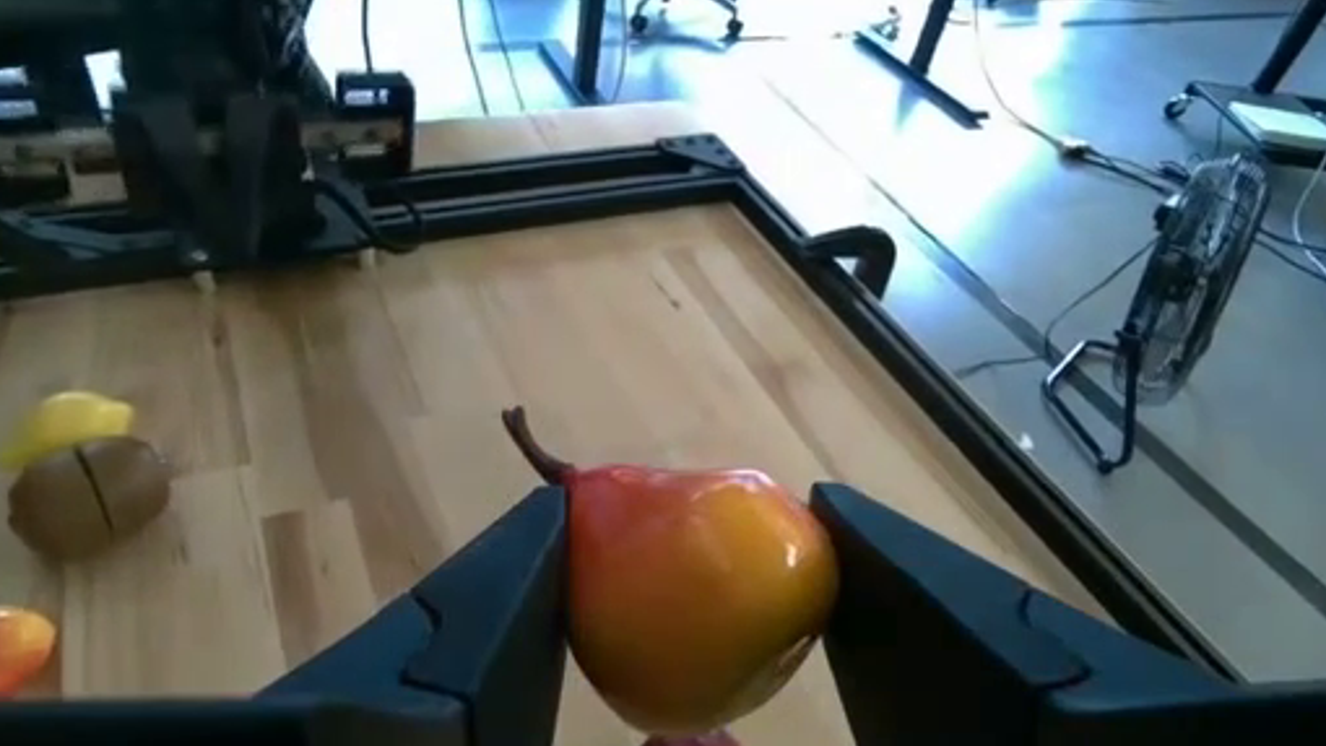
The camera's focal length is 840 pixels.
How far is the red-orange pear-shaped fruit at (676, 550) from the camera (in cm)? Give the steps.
Actual span ≈ 2.8 cm
Edges: (567, 583), (809, 511)
Apparent span = sqrt((809 - 567)^2 + (583 - 511)^2) = 252 px
Distance = focal length * actual span / apparent span = 840 * 2.8 / 252 = 9.3 cm
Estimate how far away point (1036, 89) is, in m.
3.34
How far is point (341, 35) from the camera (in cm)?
280.6
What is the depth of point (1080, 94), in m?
3.35
